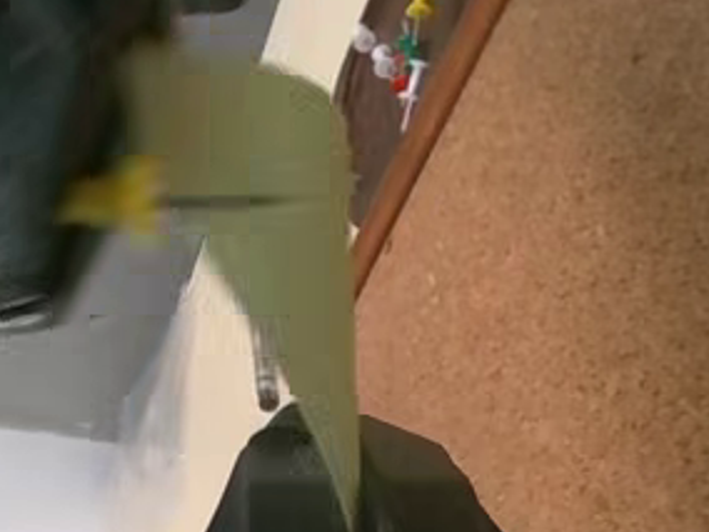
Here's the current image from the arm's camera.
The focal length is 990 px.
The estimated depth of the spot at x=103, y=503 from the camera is 83.9 centimetres.
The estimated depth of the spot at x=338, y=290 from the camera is 7.9 centimetres.
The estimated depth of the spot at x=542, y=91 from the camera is 22.8 centimetres.
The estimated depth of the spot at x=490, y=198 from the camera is 24.2 centimetres.
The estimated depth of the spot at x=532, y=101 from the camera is 23.2 centimetres.
